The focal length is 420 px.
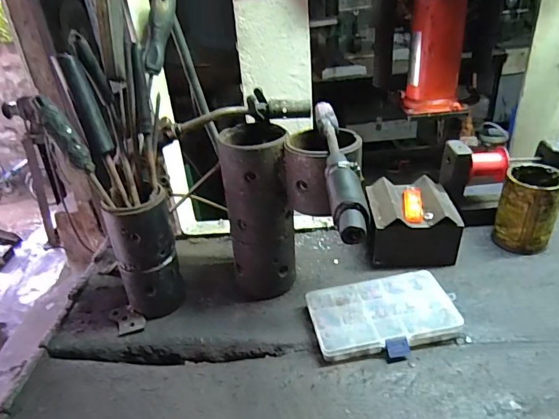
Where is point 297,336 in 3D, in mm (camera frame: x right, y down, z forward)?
(23, 164, 541)

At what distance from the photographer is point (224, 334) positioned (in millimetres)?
554

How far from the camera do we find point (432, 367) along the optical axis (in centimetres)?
48.8

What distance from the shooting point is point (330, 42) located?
275.4 cm

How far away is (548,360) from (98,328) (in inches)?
22.18

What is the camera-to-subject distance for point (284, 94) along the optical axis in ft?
2.592

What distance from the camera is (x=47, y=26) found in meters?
1.647

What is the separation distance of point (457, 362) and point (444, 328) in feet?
0.130

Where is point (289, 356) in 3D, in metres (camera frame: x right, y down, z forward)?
(0.012, 0.182, 0.521)

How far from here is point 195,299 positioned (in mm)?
601

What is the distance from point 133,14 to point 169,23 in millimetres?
48

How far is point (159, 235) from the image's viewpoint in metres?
0.528

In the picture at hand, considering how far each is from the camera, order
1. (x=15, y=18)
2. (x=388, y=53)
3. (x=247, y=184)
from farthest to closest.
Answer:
(x=15, y=18)
(x=388, y=53)
(x=247, y=184)

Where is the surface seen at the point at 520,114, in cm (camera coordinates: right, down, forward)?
(62.9, -24.9, 112.4)

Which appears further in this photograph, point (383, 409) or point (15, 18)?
point (15, 18)

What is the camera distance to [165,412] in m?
0.462

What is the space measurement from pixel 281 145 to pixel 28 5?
167.6 cm

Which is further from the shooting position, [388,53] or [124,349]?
[388,53]

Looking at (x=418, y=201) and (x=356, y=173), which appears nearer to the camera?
(x=356, y=173)

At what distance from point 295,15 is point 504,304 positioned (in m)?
0.550

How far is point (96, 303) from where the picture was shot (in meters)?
0.617

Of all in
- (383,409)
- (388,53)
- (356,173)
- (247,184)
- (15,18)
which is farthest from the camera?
(15,18)

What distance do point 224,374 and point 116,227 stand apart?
224mm
